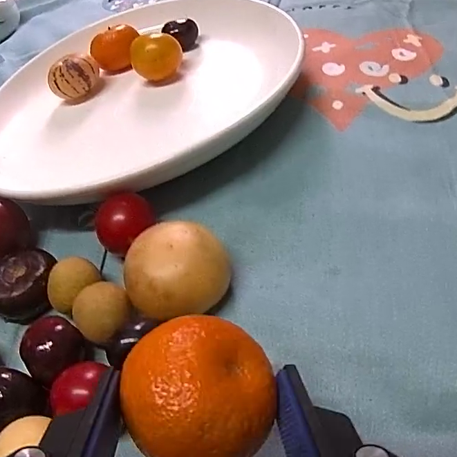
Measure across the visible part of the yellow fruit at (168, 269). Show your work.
Actual span ≈ 4.5 cm
Endpoints: (124, 278), (229, 258)
Span in pixels = √((229 - 124)² + (278 - 258)²) = 107 px
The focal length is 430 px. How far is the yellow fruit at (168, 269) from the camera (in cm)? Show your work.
Distance from the camera = focal length × actual span / span in pixels = 430 × 4.5 / 107 = 18.1 cm
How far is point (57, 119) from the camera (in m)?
0.31
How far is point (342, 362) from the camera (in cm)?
15.7
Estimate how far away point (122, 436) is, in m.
0.16
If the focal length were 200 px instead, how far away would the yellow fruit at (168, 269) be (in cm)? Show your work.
Distance from the camera = focal length × actual span / span in pixels = 200 × 4.5 / 107 = 8.4 cm
